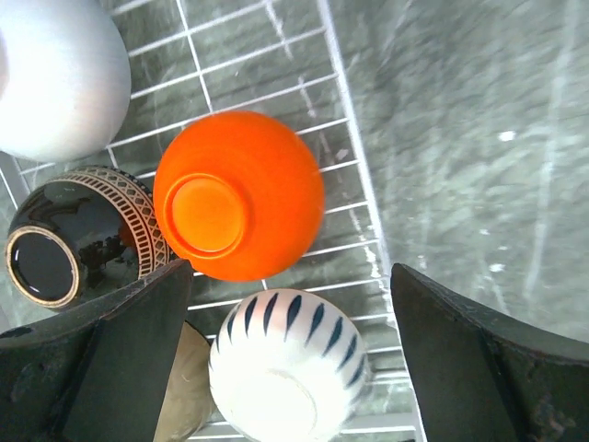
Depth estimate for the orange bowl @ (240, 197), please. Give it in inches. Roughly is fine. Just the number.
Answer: 7
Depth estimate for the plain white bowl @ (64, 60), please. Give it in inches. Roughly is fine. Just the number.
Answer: 8
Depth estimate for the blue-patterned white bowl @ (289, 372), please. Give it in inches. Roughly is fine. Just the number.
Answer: 8
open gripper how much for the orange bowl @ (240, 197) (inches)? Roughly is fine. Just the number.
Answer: 4
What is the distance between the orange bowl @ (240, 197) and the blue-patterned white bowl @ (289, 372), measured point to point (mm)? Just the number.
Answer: 107
